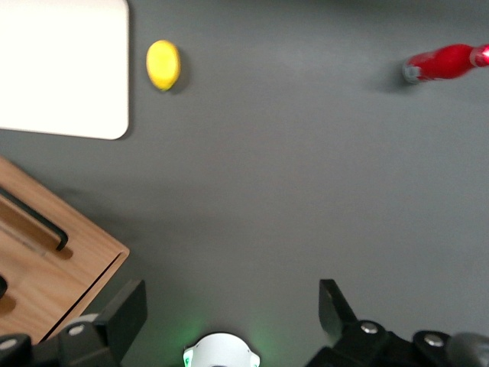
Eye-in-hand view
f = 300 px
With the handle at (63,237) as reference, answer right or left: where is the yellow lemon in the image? Right.
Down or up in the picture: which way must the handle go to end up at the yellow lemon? Up.
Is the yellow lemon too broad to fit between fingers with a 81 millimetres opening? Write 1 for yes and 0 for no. 0
